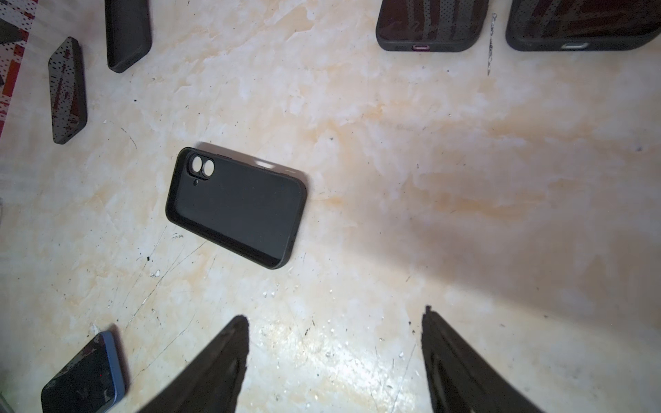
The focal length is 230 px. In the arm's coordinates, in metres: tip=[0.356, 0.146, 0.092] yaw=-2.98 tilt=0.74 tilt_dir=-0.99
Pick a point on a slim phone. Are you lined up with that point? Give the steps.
Slim phone: pixel (86, 388)
Going straight down, the gripper lands at: (370, 297)
Gap right in the image ≈ -0.312 m
Gap up in the image ≈ -0.102 m
Image right, in the arm's axes = (cos(yaw), sin(yaw)) = (cos(-2.98), sin(-2.98)) = (-0.987, -0.161)
Image up, in the arm's axes = (-sin(yaw), cos(yaw)) = (0.161, -0.987)
Move = gap right × image right + gap up × image up = -0.312 × (-0.987, -0.161) + (-0.102) × (0.161, -0.987) = (0.292, 0.151) m
Target = tip + move = (0.356, 0.146) + (0.292, 0.151) = (0.648, 0.297) m
Length of the move = √(0.292² + 0.151²) = 0.329 m
Lined up (within 0.02 m)? 0.329 ≥ 0.02, so no
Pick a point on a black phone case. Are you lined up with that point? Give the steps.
Black phone case: pixel (239, 207)
Going straight down, the gripper lands at: (370, 297)
Gap right in the image ≈ -0.119 m
Gap up in the image ≈ 0.069 m
Image right, in the arm's axes = (cos(yaw), sin(yaw)) = (cos(-2.98), sin(-2.98)) = (-0.987, -0.161)
Image up, in the arm's axes = (-sin(yaw), cos(yaw)) = (0.161, -0.987)
Move = gap right × image right + gap up × image up = -0.119 × (-0.987, -0.161) + 0.069 × (0.161, -0.987) = (0.129, -0.049) m
Target = tip + move = (0.356, 0.146) + (0.129, -0.049) = (0.485, 0.097) m
Length of the move = √(0.129² + (-0.049)²) = 0.138 m
Lined up (within 0.02 m)? 0.138 ≥ 0.02, so no
